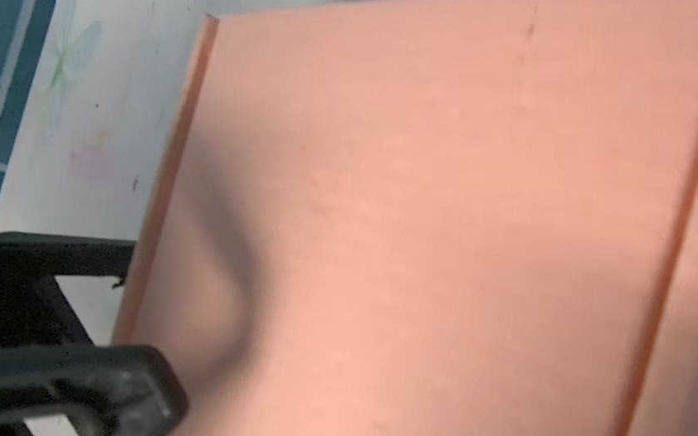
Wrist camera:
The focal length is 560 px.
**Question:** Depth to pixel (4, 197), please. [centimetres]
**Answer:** 50.3 cm

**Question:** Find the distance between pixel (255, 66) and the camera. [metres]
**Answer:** 0.151 m

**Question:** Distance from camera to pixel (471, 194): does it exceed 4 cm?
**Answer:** yes

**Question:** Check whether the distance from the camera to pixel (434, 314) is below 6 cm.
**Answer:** no

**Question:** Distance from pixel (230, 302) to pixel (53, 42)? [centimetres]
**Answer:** 41.6 cm

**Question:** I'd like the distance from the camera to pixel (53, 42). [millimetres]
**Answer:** 491 mm

